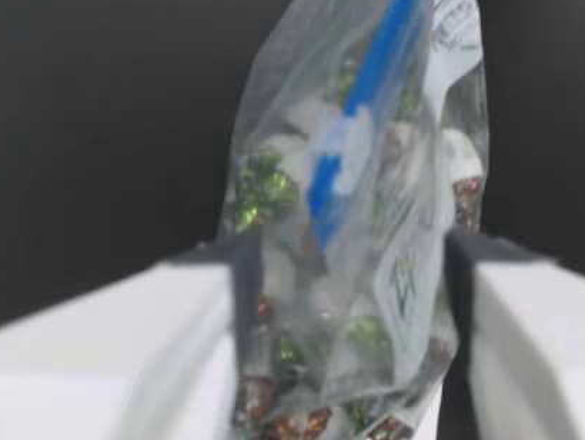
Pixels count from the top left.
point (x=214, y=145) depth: 14.4 inches.
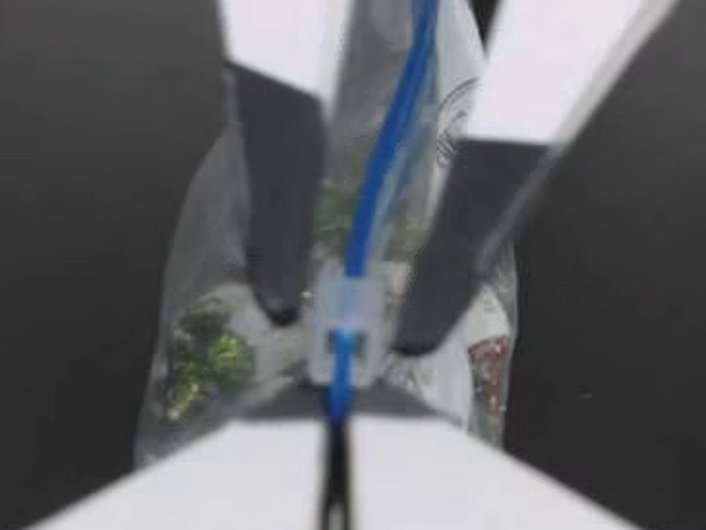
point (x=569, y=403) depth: 13.8 inches.
